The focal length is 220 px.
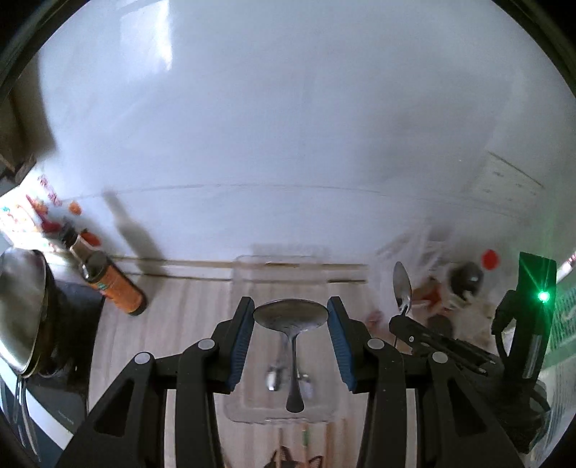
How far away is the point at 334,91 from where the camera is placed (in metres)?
0.204

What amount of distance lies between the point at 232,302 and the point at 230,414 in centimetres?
21.2

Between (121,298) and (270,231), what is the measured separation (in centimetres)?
29.0

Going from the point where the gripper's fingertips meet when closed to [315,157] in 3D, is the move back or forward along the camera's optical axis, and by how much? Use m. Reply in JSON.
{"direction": "forward", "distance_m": 0.130}

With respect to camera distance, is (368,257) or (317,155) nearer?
(317,155)

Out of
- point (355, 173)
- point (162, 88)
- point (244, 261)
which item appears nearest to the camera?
point (162, 88)

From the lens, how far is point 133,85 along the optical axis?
0.168 meters

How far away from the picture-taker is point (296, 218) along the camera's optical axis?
0.325 metres

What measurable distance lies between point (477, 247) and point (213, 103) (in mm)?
627

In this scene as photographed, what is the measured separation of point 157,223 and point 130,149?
0.130m

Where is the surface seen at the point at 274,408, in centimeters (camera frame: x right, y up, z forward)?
(-2.2, -27.5, 29.8)

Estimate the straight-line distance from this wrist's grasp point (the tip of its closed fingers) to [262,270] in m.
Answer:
0.281

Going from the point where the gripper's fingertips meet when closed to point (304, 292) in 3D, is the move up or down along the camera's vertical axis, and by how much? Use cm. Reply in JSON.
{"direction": "down", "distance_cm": 5.6}

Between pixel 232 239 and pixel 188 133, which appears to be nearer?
pixel 188 133

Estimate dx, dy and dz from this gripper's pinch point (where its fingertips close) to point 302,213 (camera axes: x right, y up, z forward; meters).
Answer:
(0.022, 0.080, 0.188)

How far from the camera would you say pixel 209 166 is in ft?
0.838

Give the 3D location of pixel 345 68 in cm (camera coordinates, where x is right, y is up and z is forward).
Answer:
(6.5, 19.9, 18.5)

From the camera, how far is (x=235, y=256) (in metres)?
0.385

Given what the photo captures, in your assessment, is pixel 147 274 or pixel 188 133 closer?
pixel 188 133

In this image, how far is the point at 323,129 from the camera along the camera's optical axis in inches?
9.26

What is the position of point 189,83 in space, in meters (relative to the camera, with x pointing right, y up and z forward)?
(-0.113, 0.185, 0.184)

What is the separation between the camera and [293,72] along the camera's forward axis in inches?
7.45

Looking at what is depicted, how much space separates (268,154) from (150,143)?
0.158 m

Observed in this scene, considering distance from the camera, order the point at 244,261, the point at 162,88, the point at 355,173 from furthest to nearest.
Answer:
1. the point at 244,261
2. the point at 355,173
3. the point at 162,88

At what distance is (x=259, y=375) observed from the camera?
12.69 inches

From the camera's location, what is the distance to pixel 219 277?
40.8 cm

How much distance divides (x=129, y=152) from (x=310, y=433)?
51.7 centimetres
